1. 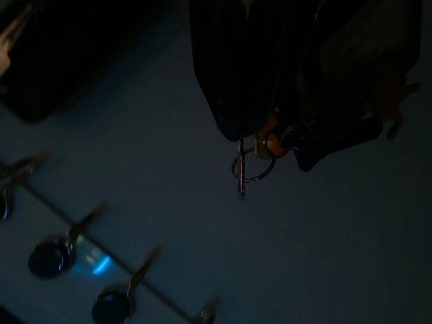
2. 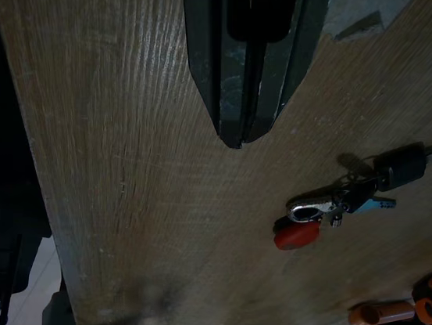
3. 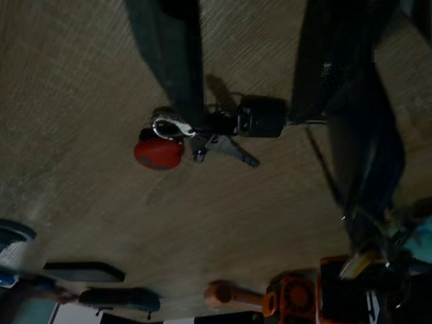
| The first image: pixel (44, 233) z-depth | 16.0 centimetres |
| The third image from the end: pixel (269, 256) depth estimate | 17.1 centimetres |
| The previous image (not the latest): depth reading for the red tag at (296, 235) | 25.3 centimetres |
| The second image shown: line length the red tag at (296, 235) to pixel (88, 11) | 21.3 centimetres |
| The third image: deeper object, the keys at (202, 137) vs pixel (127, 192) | Pixel (127, 192) |
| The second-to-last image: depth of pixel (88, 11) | 11.4 centimetres |
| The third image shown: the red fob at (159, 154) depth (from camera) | 26.1 centimetres |
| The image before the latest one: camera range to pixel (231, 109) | 8.4 centimetres |
